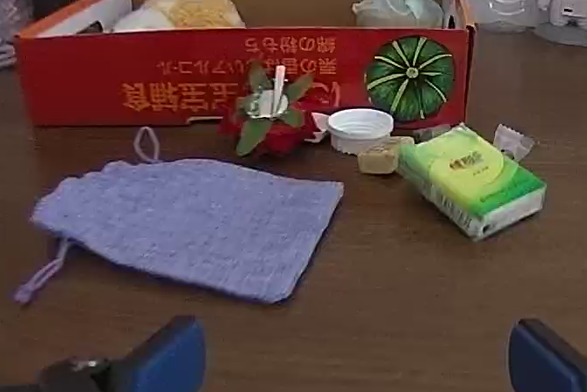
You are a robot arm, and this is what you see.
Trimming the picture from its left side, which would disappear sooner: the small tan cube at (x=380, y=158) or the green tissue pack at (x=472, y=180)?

the small tan cube

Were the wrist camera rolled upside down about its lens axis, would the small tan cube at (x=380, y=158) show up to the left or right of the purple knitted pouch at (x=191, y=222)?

left

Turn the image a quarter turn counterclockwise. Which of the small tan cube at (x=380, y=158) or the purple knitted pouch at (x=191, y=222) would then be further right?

the purple knitted pouch

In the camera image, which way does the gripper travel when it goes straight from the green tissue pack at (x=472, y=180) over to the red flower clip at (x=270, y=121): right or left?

left

